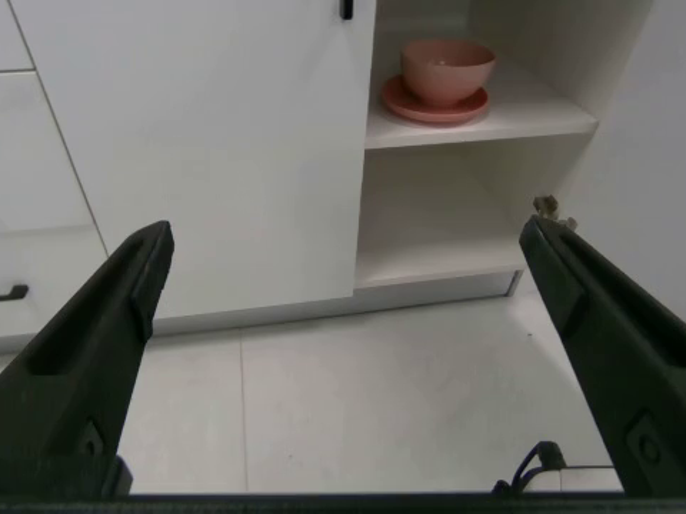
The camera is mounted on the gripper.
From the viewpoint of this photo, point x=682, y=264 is 67cm away.
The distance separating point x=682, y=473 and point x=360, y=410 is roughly 77cm.
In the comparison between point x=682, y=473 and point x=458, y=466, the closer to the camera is point x=682, y=473.
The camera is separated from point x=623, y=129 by 71cm.
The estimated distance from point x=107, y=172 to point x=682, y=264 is 79cm.
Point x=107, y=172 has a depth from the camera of 61cm.
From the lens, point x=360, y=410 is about 80cm away.
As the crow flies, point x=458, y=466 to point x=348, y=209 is 44cm.
